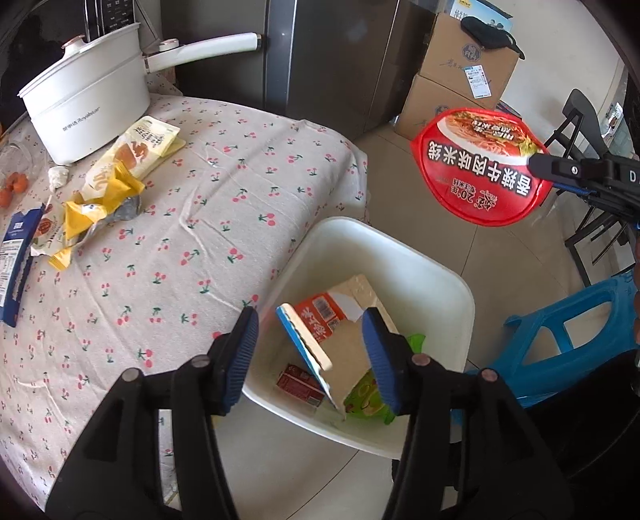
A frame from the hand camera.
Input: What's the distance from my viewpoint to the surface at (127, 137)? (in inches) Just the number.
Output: 9.1
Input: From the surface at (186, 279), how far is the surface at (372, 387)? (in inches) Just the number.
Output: 12.3
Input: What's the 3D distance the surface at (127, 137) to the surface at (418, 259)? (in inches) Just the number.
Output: 16.0
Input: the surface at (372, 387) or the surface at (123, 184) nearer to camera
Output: surface at (123, 184)
